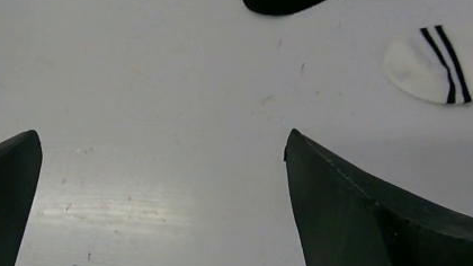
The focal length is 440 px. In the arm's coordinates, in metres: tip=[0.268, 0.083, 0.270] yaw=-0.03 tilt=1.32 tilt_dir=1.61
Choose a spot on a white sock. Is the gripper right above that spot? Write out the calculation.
White sock: pixel (464, 63)
Going straight down, the gripper lands at: (247, 237)
Gap right in the image: about 0.206 m
Gap up in the image: about 0.146 m
Image right, in the arm's axes = (cos(yaw), sin(yaw)) = (cos(-0.03), sin(-0.03)) = (1.000, -0.030)
Image up, in the arm's axes = (-sin(yaw), cos(yaw)) = (0.030, 1.000)
Move = gap right * image right + gap up * image up = 0.206 * (1.000, -0.030) + 0.146 * (0.030, 1.000) = (0.210, 0.140) m
Target = tip + move = (0.268, 0.083) + (0.210, 0.140) = (0.478, 0.223) m
Length of the move = sqrt(0.210^2 + 0.140^2) = 0.252 m
Lined up (within 0.02 m)? 0.252 >= 0.02, so no
